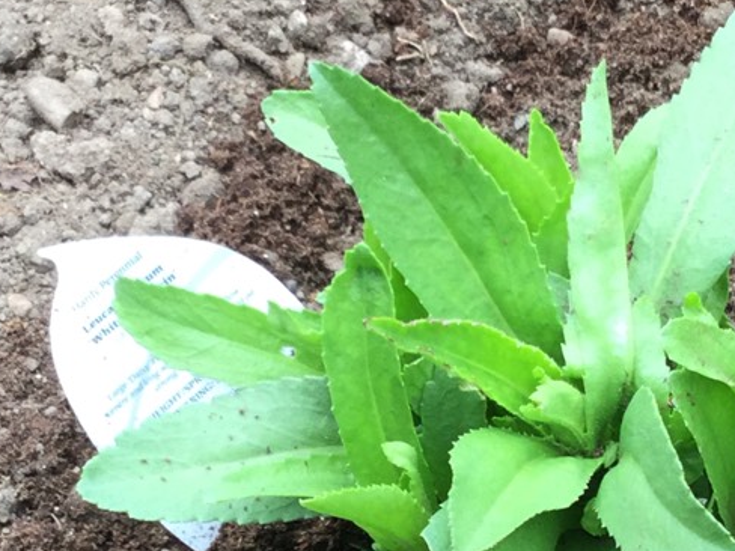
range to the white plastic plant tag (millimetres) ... 537
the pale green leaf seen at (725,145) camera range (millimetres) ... 487
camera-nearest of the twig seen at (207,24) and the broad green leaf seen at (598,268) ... broad green leaf
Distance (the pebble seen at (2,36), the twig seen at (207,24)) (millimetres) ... 63
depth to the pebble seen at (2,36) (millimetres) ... 598
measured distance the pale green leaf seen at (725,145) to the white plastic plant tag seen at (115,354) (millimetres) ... 179
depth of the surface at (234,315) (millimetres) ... 495
